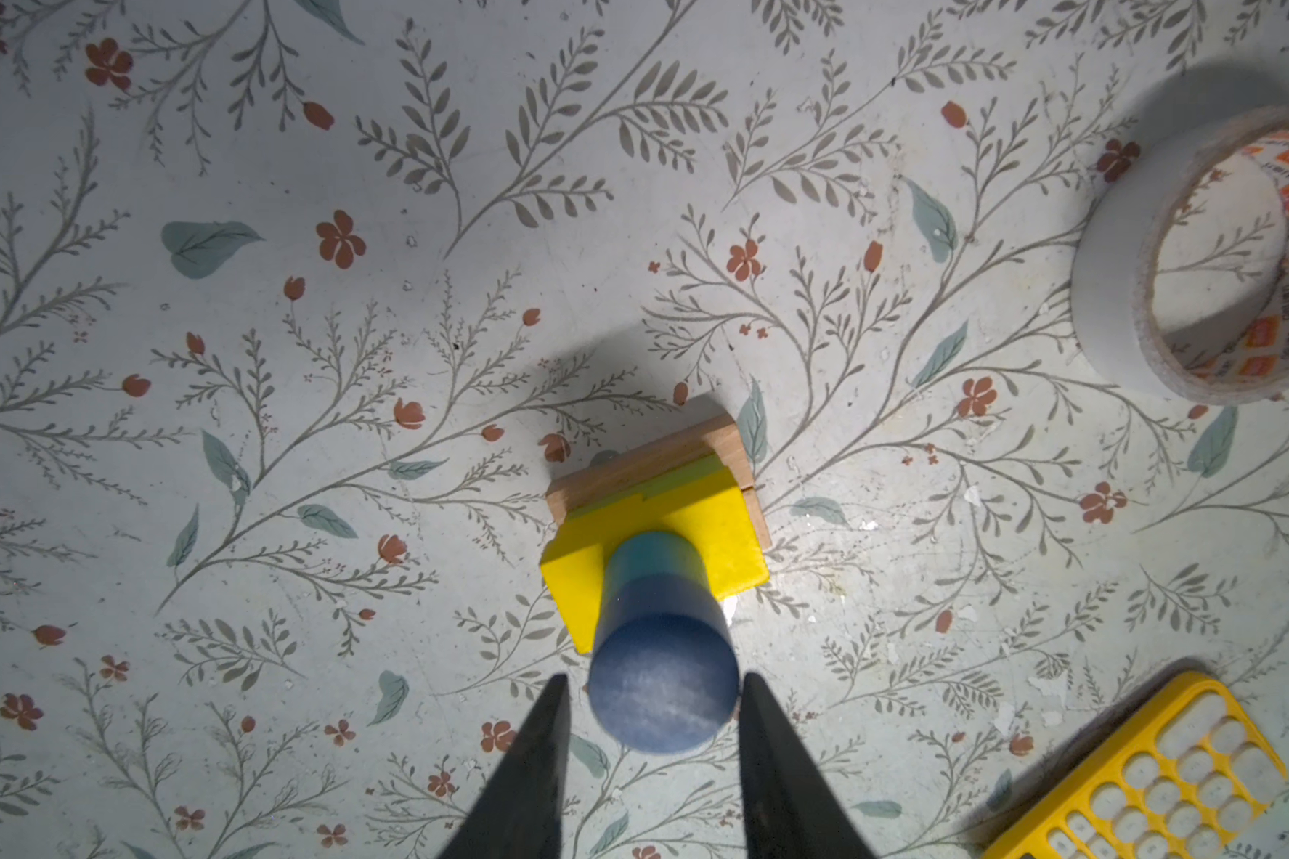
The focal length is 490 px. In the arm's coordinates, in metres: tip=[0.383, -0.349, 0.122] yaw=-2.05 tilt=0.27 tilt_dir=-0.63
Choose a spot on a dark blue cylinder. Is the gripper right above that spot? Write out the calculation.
Dark blue cylinder: pixel (661, 689)
Where the gripper would land: (649, 705)
Offset right in the picture ≈ 0.002 m
Offset up in the picture ≈ 0.003 m
Picture right, in the arm's axes = (cos(yaw), sin(yaw)) = (cos(-2.05), sin(-2.05)) = (-0.461, -0.887)
Picture up, in the arm's axes = (-sin(yaw), cos(yaw)) = (0.887, -0.461)
Move = offset right × picture right + offset up × picture up = 0.002 × (-0.461, -0.887) + 0.003 × (0.887, -0.461) = (0.002, -0.003) m
Target = tip + move = (0.383, -0.349) + (0.002, -0.003) = (0.385, -0.352) m
Length of the move = √(0.002² + (-0.003)²) = 0.004 m
Lined up (within 0.02 m)? 0.004 < 0.02, so yes
